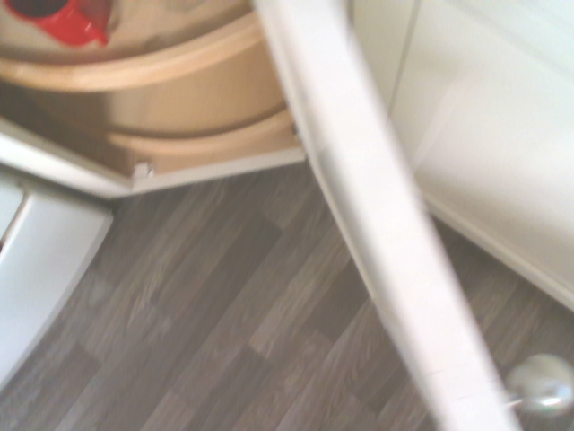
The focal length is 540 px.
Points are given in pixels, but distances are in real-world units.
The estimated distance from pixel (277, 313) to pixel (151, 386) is 27 centimeters.
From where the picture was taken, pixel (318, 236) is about 100 centimeters away.
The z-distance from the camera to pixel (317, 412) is 97 centimeters.
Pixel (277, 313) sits 99 centimeters from the camera.
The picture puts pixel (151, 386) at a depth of 101 centimeters.
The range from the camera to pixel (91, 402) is 102 centimeters.
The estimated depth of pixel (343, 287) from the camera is 98 centimeters.
